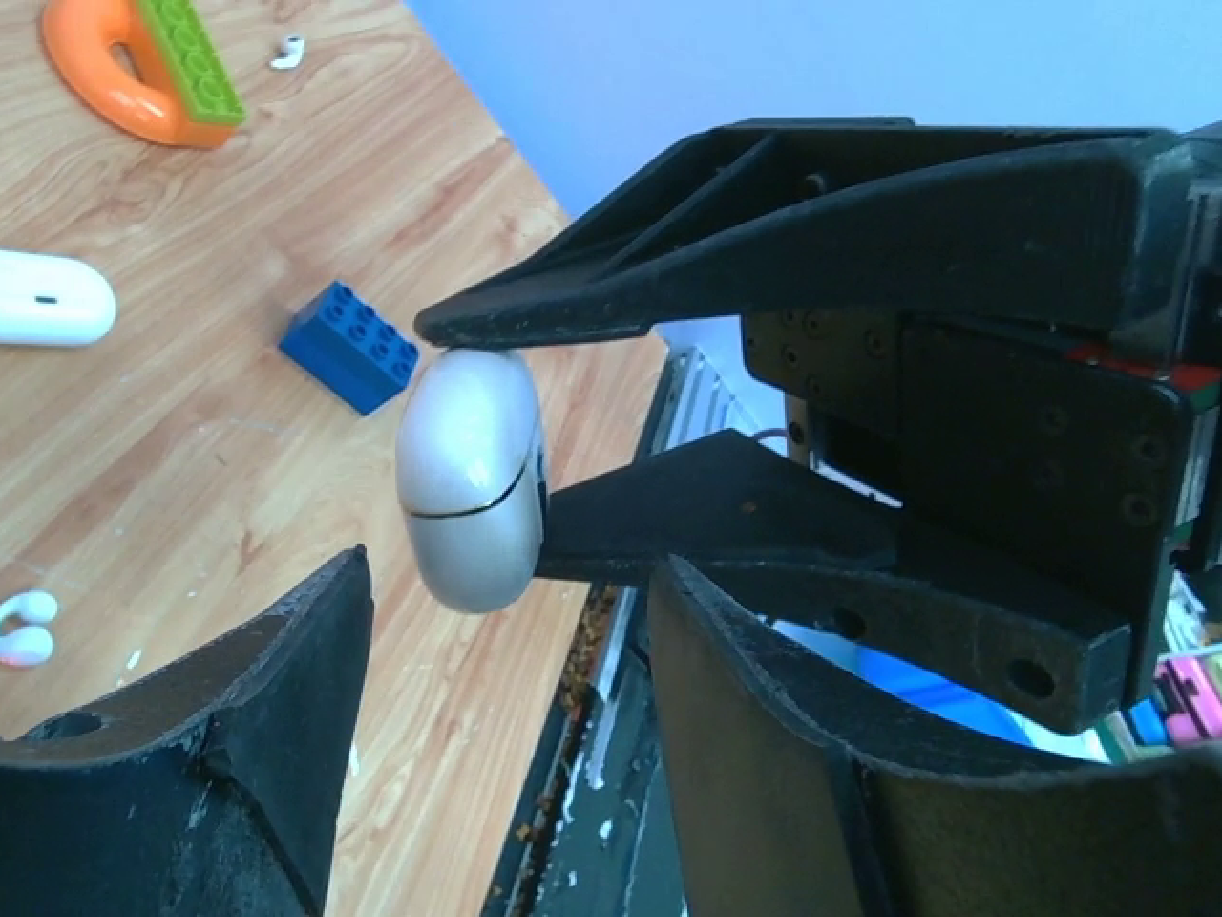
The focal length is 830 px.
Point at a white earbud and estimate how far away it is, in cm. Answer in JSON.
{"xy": [21, 648], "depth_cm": 29.5}
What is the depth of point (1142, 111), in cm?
64.3
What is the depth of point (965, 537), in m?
0.156
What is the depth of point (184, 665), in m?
0.093
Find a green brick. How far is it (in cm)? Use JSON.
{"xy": [189, 71], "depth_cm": 44.1}
